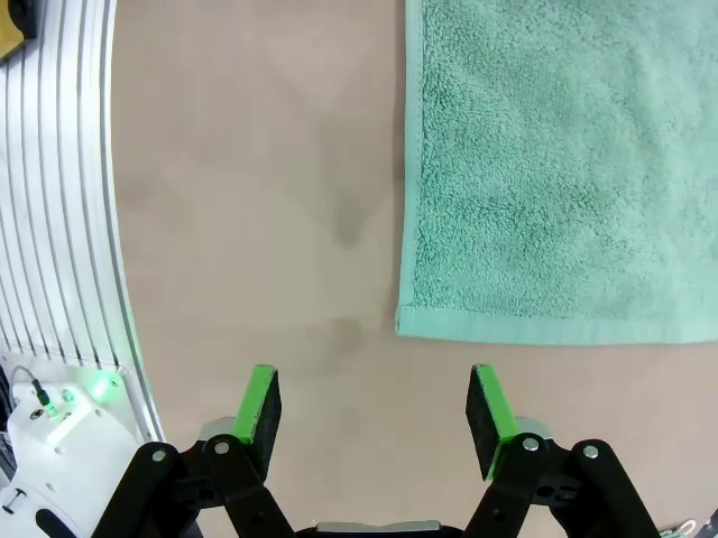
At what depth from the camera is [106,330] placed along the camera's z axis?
37.3cm

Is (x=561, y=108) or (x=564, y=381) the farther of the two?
(x=564, y=381)

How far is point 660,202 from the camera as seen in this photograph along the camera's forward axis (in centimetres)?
17.7

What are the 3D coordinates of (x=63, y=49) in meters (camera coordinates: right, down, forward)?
(-0.286, -0.217, 0.274)

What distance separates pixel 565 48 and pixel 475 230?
10.1 centimetres

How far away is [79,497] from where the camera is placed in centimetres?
30.5

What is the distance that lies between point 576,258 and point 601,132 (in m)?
0.066

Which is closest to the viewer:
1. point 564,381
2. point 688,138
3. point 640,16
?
point 640,16

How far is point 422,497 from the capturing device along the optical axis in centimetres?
25.5

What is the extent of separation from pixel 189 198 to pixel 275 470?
182mm

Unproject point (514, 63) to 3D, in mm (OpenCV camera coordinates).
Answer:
(70, -96, 159)

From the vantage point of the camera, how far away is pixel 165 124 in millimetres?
174

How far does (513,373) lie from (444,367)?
41 mm

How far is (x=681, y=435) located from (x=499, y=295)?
22.9cm

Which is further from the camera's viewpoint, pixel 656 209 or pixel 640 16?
pixel 656 209

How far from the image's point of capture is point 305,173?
0.595 feet

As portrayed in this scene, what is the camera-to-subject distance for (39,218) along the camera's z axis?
33.3cm

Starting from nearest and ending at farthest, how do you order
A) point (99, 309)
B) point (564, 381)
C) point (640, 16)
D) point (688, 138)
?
point (640, 16) → point (688, 138) → point (564, 381) → point (99, 309)

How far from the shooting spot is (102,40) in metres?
0.273

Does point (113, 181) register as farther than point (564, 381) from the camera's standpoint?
No

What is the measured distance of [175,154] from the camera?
0.588 feet

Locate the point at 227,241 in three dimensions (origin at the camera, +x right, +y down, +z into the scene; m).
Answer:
(-0.065, -0.016, 0.194)

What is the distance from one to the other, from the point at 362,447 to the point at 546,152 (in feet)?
0.647
